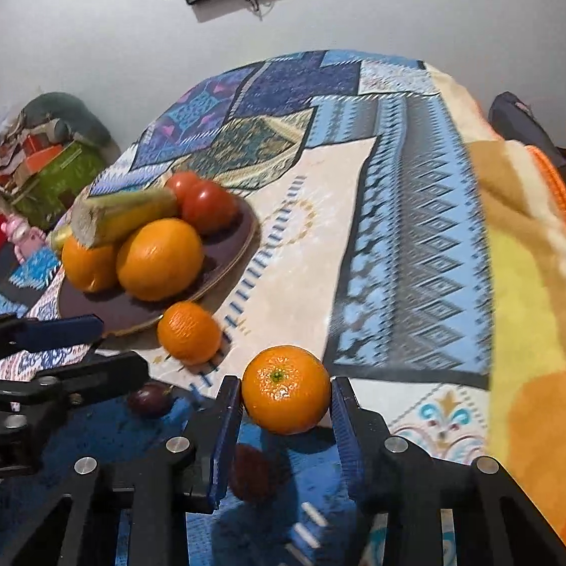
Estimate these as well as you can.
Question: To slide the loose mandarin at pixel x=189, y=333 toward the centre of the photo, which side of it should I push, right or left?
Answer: left

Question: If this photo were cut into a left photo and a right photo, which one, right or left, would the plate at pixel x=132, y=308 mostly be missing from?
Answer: right

